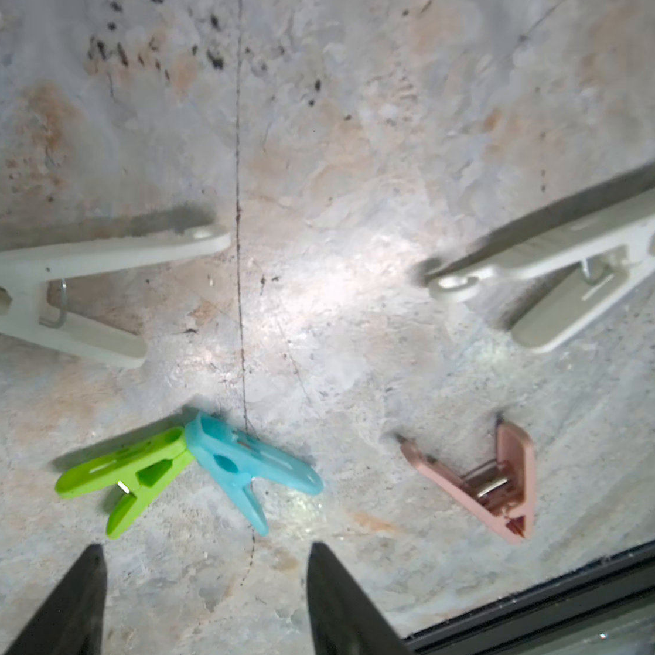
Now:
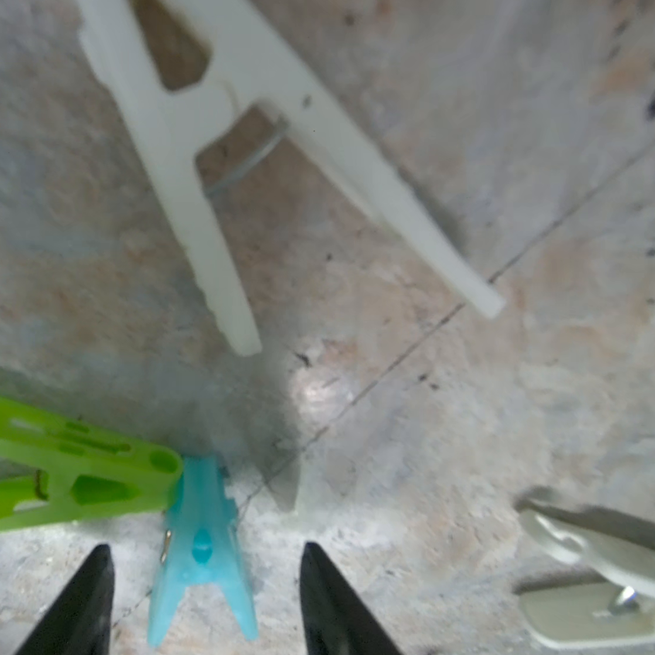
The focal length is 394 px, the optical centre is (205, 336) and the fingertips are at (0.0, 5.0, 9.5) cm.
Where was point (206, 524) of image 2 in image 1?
[216, 453]
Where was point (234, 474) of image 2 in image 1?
[222, 412]
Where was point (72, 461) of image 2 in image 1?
[129, 468]
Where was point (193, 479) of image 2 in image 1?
[190, 435]
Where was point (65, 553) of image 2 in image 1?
[185, 517]
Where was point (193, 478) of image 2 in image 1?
[191, 434]
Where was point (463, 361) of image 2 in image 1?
[275, 252]
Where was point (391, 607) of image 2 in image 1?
[421, 408]
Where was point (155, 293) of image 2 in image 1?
[95, 366]
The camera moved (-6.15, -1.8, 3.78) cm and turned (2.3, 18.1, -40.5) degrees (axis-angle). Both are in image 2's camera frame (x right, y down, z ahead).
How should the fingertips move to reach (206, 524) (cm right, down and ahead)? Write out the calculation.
Same point in image 1: (216, 453)
Lens distortion: small
Without the rotation = (216, 453) rotated by (-2.3, -18.1, 40.5) degrees = (5, 411)
Shift in x = 5 - 206 = -201 px
Pixels from centre = 5 - 205 = -200 px
Depth = (focal length * move right - pixels from centre * move ahead) / shift = (394 * (-6.15) - (-200) * 3.78) / (-201) = (-2423.1 - (-756)) / (-201) = -1667.1 / (-201) = 8.3 cm
Right of the camera: about 0.0 cm
Down from the camera: about 3.7 cm
Offset = (right, down, depth) - fingertips = (0.0, 3.7, 8.3) - (0.0, 5.0, 9.5) = (0.0, -1.3, -1.2) cm
Between the fingers? maybe
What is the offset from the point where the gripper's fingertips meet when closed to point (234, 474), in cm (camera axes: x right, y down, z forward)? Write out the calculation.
Same point in image 1: (222, 412)
Lens distortion: small
Without the rotation = (222, 412) rotated by (-2.3, -18.1, 40.5) degrees = (41, 380)
Shift in x = 41 - 234 = -193 px
Pixels from centre = 41 - 205 = -164 px
Depth = (focal length * move right - pixels from centre * move ahead) / shift = (394 * (-6.15) - (-164) * 3.78) / (-193) = (-2423.1 - (-619.92)) / (-193) = -1803.18 / (-193) = 9.3 cm
Right of the camera: about 0.7 cm
Down from the camera: about 3.0 cm
Offset = (right, down, depth) - fingertips = (0.7, 3.0, 9.3) - (0.0, 5.0, 9.5) = (0.7, -2.0, -0.2) cm
Between the fingers? no
